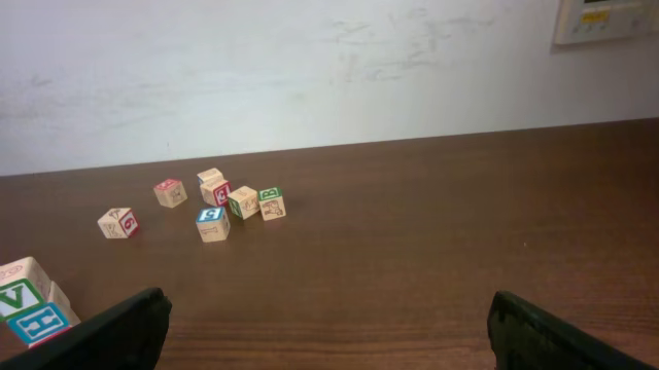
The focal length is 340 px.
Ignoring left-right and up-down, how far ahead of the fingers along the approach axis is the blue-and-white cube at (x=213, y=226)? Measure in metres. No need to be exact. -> 0.27 m
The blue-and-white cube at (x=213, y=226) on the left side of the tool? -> yes
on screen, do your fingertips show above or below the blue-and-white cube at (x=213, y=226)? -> below
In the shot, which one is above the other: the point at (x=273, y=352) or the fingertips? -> the fingertips
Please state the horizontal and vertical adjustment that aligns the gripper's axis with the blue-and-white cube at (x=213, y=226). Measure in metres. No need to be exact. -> 0.14 m to the left; 0.14 m down
